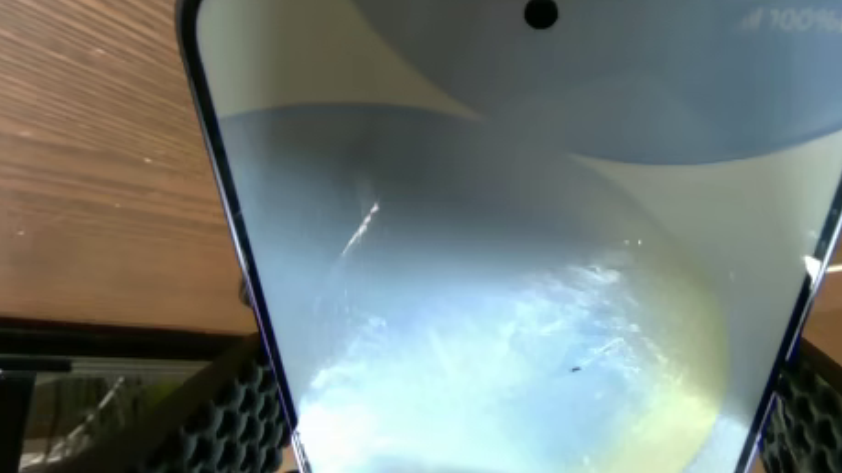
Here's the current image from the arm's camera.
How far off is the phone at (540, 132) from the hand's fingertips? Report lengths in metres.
0.045 metres
